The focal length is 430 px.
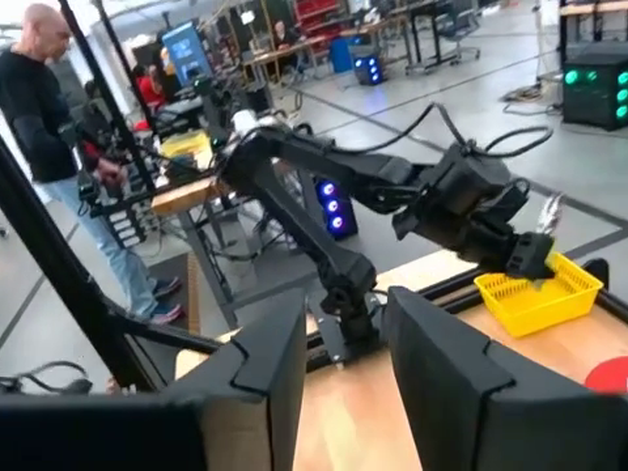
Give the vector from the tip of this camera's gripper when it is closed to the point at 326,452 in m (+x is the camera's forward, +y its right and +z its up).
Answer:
(0.474, 0.007, -0.279)

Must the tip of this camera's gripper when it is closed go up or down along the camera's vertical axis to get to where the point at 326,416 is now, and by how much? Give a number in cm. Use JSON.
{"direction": "down", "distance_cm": 25.1}

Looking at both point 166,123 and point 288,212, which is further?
point 166,123

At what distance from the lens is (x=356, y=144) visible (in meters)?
4.372

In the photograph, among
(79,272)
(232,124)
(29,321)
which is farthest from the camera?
(29,321)

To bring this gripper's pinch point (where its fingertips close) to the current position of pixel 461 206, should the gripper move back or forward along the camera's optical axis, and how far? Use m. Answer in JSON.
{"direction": "forward", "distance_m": 0.397}

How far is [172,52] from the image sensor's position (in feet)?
10.261

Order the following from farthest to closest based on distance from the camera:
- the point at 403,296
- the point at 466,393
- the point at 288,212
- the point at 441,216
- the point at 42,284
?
1. the point at 42,284
2. the point at 288,212
3. the point at 441,216
4. the point at 403,296
5. the point at 466,393

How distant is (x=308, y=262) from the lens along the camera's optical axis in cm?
228.8

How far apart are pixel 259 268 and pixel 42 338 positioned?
5.273 ft

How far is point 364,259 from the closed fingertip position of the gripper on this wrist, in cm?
58.4

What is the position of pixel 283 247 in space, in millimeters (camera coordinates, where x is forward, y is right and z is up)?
(2494, -179, -72)

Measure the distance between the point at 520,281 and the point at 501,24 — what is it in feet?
20.544

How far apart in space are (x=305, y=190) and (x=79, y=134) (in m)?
1.076

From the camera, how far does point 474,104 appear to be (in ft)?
14.473

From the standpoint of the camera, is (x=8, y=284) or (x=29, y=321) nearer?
(x=29, y=321)

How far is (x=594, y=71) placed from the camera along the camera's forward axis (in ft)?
10.064

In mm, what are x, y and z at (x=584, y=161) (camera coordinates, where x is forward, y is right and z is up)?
(2840, 1817, 497)

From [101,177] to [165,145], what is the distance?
72.8 cm

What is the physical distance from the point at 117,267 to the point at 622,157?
3111 mm

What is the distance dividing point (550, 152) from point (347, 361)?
3026 mm

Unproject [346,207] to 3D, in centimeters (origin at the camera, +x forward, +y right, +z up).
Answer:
(261.7, 19.8, 17.4)

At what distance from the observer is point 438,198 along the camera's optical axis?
0.510 metres

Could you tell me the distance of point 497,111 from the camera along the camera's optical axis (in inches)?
158.10

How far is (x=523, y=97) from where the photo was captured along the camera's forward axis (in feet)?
13.426

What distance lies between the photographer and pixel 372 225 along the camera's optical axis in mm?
2822
